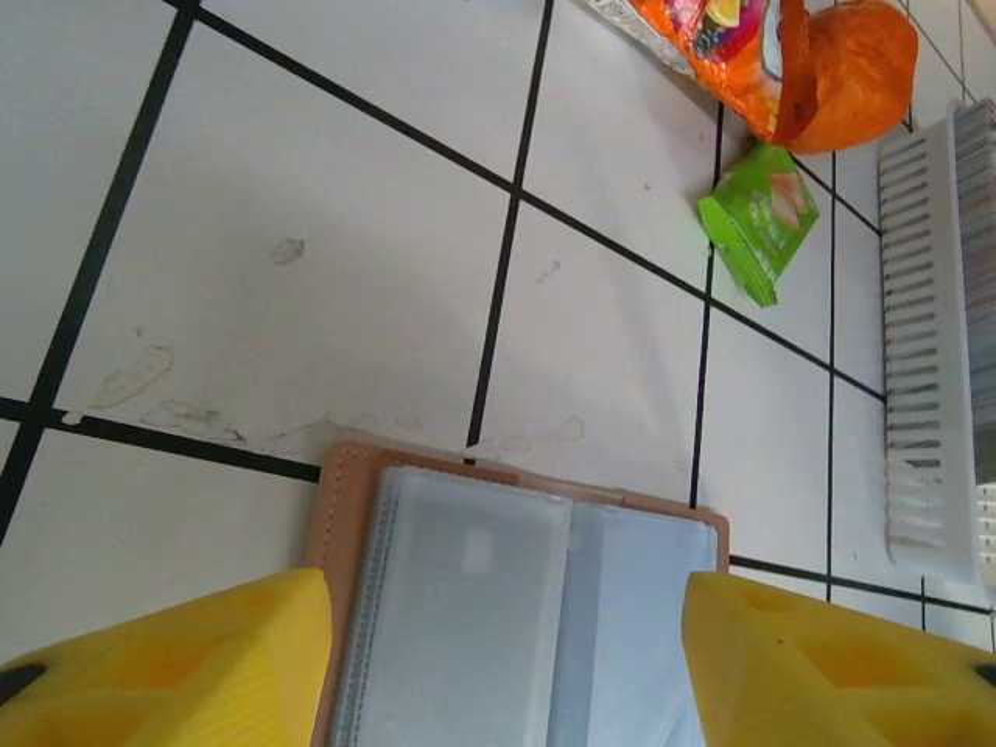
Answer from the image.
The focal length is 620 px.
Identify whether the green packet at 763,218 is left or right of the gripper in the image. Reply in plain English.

In the photo, the green packet at 763,218 is found to the right of the gripper.

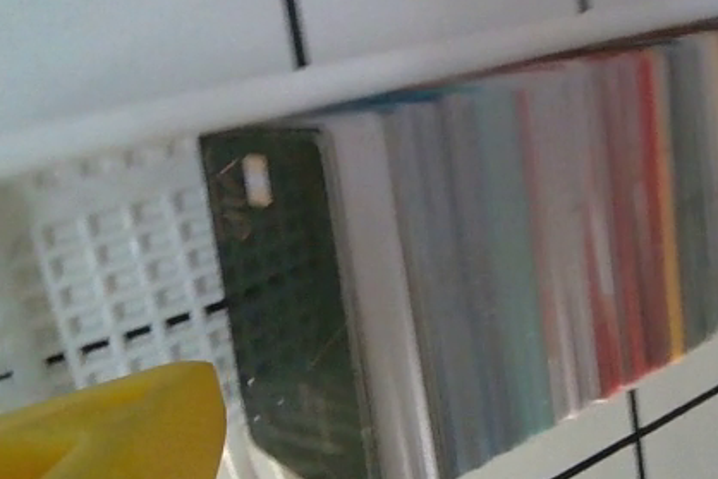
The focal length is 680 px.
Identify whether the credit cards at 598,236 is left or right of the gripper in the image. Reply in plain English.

In the photo, the credit cards at 598,236 is found to the right of the gripper.

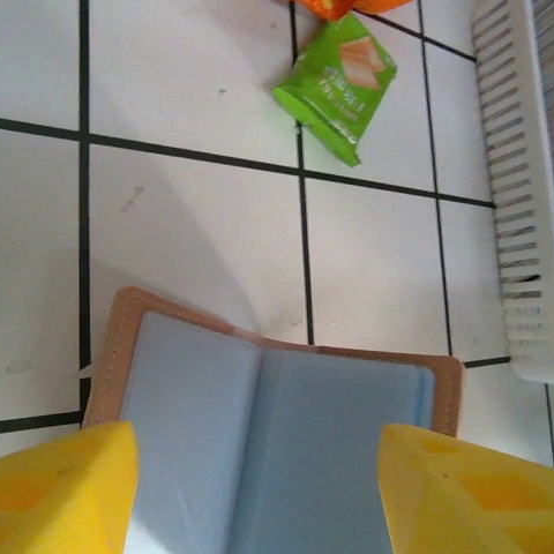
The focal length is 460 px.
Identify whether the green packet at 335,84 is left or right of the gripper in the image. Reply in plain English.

In the photo, the green packet at 335,84 is found to the right of the gripper.

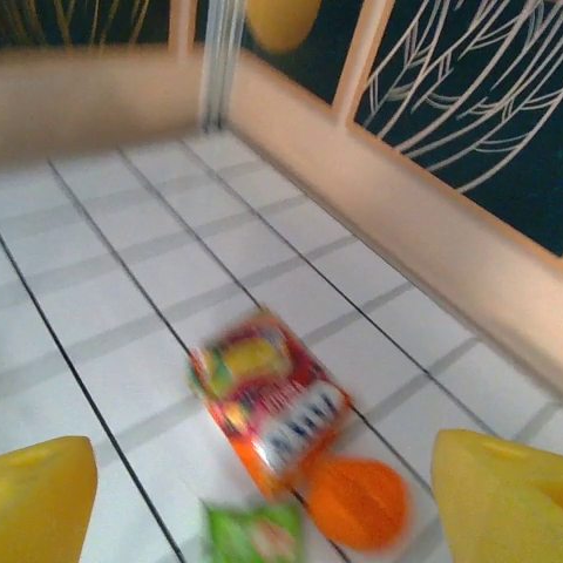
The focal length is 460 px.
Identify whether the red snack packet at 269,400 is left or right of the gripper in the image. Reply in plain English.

In the photo, the red snack packet at 269,400 is found to the right of the gripper.

